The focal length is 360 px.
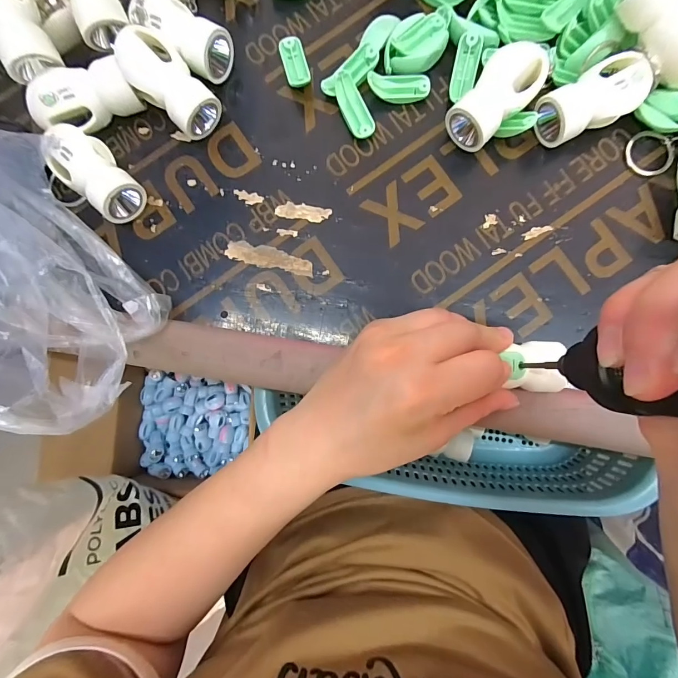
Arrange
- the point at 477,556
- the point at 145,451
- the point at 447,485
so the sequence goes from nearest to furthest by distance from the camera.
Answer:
the point at 477,556 → the point at 447,485 → the point at 145,451

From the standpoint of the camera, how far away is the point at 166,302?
0.236 meters

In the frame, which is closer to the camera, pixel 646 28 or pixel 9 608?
pixel 646 28

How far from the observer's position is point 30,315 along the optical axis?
170mm

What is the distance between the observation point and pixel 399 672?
0.652ft

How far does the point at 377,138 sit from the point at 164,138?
14.7 centimetres

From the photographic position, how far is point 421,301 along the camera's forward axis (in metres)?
0.238

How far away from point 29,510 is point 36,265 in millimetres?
422

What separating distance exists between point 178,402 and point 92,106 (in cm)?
70.7

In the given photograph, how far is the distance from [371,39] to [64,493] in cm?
60.6

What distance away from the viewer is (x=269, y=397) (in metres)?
0.309

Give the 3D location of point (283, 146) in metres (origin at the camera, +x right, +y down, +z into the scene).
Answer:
(-0.037, -0.131, 0.254)

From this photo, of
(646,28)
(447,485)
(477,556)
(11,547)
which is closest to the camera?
(646,28)

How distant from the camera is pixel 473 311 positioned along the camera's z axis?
0.234 metres

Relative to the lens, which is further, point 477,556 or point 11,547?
point 11,547

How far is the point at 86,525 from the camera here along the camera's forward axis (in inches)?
20.84

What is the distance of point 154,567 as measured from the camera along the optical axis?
237 mm

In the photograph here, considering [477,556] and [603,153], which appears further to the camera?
[477,556]

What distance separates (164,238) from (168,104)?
8.1 centimetres

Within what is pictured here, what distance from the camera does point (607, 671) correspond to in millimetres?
538

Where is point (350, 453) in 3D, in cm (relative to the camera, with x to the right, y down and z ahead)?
(0.6, 5.8, 18.1)

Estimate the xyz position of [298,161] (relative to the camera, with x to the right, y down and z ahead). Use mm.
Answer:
(-27, -121, 252)

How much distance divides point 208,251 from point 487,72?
20.7cm
